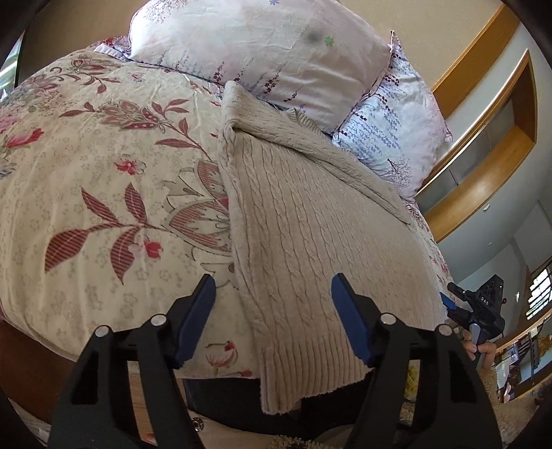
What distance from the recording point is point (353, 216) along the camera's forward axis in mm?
271

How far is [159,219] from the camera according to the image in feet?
0.420

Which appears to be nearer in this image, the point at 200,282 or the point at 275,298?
the point at 200,282

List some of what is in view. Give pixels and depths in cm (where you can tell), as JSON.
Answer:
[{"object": "beige cable-knit sweater", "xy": [304, 225]}, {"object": "floral bed cover", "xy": [104, 190], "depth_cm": 11.1}]

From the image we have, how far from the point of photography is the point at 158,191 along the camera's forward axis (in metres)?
0.140

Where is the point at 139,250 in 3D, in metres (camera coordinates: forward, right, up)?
(0.107, -0.081, -0.015)

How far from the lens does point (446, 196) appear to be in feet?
4.577

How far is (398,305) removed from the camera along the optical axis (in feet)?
0.686

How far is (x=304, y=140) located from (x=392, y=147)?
0.344 metres

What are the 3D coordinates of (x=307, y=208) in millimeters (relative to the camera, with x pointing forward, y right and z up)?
(218, 34, 18)

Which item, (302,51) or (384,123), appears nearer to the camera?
(302,51)

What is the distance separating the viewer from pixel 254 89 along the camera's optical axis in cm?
34.9

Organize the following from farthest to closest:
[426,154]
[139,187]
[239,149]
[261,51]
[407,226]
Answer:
[426,154] > [407,226] > [261,51] > [239,149] > [139,187]

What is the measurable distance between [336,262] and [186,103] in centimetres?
27.1

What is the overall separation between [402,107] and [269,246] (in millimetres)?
581

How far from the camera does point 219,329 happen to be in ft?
0.353

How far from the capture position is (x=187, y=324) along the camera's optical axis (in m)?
0.075

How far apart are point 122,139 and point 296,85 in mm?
341
